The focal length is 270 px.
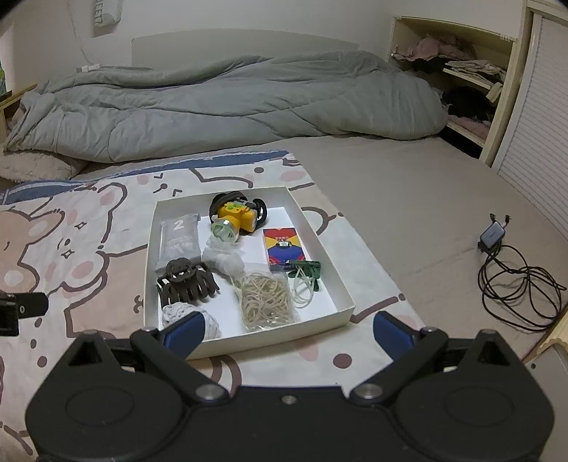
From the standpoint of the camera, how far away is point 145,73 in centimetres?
85.0

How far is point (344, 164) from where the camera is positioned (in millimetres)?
788

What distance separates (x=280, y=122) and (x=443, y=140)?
0.797m

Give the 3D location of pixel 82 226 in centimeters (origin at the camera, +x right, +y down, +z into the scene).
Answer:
(-45.7, -1.8, 48.9)

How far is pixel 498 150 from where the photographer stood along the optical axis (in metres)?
0.850

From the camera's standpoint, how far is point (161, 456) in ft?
0.105

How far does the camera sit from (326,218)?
0.524 metres

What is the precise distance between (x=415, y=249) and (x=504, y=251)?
0.290 metres

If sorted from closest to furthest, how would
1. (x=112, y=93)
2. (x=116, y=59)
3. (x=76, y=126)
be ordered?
(x=76, y=126) → (x=112, y=93) → (x=116, y=59)

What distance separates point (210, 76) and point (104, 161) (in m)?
0.575

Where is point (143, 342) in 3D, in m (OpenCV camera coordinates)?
(-0.045, 0.035, 0.073)

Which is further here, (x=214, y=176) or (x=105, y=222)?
(x=214, y=176)

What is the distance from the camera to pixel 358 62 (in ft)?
3.620

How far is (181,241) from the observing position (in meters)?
0.444

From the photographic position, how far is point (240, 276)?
1.344ft

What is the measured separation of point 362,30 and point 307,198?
1.278 meters

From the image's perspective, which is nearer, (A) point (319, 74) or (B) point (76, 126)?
(B) point (76, 126)

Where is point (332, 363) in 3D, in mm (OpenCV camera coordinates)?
(61, 167, 309)

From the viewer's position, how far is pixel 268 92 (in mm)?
852

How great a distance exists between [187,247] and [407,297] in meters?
0.383

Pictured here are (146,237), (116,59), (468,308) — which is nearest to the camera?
(468,308)

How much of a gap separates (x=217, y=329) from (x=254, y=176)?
1.433ft

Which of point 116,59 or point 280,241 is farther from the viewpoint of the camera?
point 116,59
